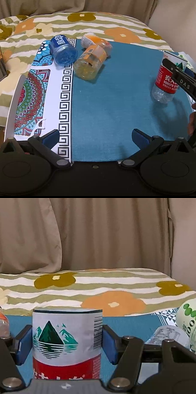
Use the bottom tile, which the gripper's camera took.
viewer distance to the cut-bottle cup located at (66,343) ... 0.112 m
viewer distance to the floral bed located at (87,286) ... 1.026 m
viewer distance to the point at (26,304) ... 0.871 m
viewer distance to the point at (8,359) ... 0.071 m
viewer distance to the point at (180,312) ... 0.312 m
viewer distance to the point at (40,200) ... 1.128 m
